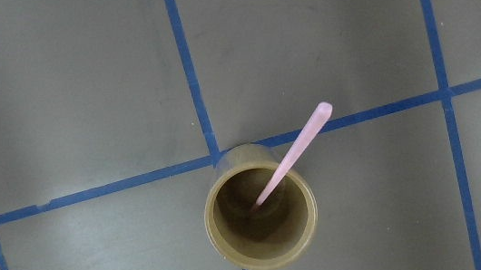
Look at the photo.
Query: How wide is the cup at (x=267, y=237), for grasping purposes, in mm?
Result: 83
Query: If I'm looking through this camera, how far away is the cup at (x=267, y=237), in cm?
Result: 36.7
